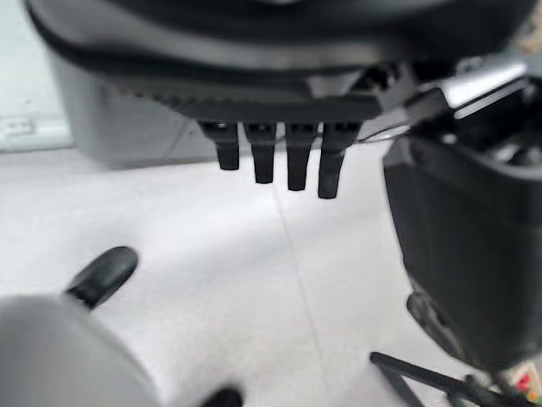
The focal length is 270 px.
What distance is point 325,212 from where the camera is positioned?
2.653 ft

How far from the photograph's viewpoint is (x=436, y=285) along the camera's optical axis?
0.09 metres

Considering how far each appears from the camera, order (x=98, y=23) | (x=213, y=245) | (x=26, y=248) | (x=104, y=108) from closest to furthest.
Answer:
(x=98, y=23) → (x=104, y=108) → (x=26, y=248) → (x=213, y=245)

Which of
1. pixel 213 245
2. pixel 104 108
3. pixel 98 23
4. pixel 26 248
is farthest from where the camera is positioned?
pixel 213 245

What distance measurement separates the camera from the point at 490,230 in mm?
68

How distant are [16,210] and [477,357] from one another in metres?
0.63

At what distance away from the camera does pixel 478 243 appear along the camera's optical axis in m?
0.07

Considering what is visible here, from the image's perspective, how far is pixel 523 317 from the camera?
0.07 metres

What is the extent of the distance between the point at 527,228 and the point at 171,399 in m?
0.65

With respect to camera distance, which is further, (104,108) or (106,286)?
(106,286)

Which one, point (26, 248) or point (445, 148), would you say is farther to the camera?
point (26, 248)

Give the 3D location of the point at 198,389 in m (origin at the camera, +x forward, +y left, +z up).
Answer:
(0.561, 0.146, -0.375)

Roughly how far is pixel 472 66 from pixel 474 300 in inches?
2.39

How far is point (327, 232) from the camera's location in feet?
2.63

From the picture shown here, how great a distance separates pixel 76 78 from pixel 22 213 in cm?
29.3

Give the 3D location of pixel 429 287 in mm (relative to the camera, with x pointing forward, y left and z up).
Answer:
(89, -52, -27)

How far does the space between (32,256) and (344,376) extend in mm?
760

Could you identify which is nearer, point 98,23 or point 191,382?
point 98,23

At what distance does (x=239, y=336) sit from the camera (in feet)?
2.03

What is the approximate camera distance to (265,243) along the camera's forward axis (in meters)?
0.69

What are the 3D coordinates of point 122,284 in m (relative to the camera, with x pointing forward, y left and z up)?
(0.515, 0.273, -0.148)

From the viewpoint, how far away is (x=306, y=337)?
70.5 cm

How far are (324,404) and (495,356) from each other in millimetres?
780
